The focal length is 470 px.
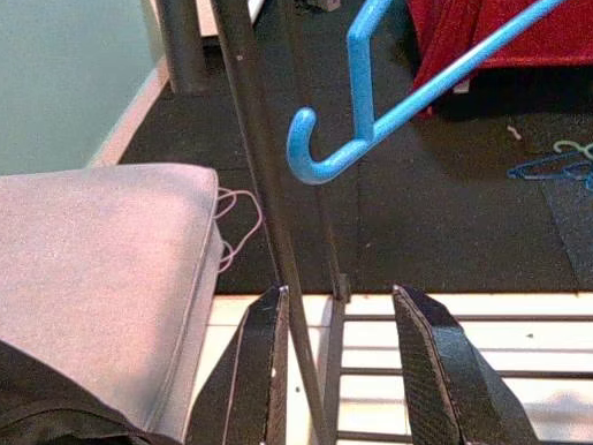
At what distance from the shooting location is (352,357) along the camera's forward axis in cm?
93.1

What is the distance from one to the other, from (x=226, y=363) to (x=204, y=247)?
71.5 cm

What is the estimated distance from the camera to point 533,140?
4.357 feet

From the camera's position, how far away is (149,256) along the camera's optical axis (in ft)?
2.320

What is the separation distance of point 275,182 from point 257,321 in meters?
0.211

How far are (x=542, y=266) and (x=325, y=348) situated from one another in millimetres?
514

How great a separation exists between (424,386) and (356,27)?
4.33 inches

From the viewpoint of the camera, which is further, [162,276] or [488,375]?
[162,276]

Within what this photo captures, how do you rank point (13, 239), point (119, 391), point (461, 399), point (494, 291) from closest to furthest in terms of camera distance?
point (461, 399) → point (119, 391) → point (13, 239) → point (494, 291)

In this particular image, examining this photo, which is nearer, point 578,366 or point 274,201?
point 274,201

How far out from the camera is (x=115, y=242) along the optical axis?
29.02 inches

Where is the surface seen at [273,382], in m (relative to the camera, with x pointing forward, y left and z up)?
(0.076, 0.004, -0.026)

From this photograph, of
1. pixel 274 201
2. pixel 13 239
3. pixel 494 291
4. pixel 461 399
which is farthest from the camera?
pixel 494 291

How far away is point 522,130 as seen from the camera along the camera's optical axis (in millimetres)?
1365

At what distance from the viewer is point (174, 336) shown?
0.644 meters

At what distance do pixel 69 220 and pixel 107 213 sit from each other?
0.064 meters

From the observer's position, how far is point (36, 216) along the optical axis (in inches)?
31.92

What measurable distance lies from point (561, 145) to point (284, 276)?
1.230 meters

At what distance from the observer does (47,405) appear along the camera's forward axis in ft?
0.855

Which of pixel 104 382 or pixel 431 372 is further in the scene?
pixel 104 382

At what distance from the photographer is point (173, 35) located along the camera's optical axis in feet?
0.606

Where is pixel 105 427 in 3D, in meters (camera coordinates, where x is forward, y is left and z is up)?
(0.303, 0.125, -0.134)

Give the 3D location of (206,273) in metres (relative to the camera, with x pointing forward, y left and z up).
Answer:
(0.826, 0.158, -0.091)
